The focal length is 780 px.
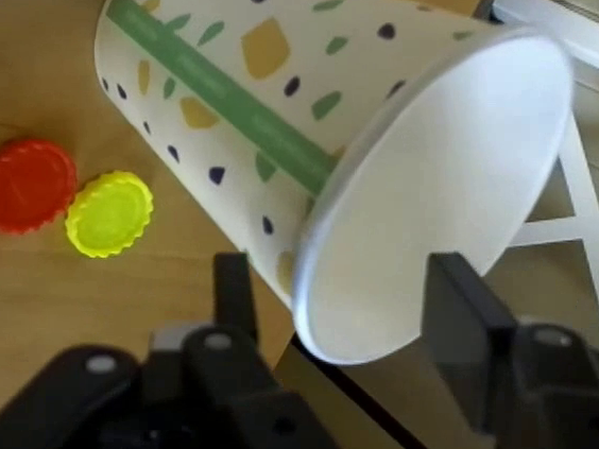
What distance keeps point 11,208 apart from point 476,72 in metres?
0.14

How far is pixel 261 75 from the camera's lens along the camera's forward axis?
17.1 centimetres

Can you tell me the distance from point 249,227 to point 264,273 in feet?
0.04

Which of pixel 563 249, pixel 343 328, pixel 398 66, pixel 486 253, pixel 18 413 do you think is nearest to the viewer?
pixel 18 413

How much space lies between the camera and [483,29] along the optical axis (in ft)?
0.53

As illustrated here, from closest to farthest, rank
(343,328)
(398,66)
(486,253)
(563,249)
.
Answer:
(398,66), (343,328), (486,253), (563,249)

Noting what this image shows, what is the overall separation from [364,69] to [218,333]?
64 millimetres

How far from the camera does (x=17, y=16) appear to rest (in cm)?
19.9

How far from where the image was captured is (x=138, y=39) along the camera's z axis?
0.20 metres

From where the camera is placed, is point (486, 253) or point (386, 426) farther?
point (386, 426)

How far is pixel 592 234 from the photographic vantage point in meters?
0.88

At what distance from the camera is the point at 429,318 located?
0.17 metres

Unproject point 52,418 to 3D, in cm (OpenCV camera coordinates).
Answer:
(-3.3, 2.6, 10.3)

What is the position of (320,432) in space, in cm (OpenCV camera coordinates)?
(0.2, 2.6, 9.8)

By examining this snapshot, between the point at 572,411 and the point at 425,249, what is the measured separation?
0.11m

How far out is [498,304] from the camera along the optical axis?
0.480 ft

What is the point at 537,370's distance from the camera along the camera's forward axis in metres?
0.12

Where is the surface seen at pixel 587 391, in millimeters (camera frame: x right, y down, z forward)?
(38, 22, 111)

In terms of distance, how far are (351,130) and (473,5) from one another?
0.22m

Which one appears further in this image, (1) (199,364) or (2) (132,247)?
(2) (132,247)

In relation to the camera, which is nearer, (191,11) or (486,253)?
(191,11)

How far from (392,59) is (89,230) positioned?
137 mm

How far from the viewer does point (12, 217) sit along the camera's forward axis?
0.23 meters
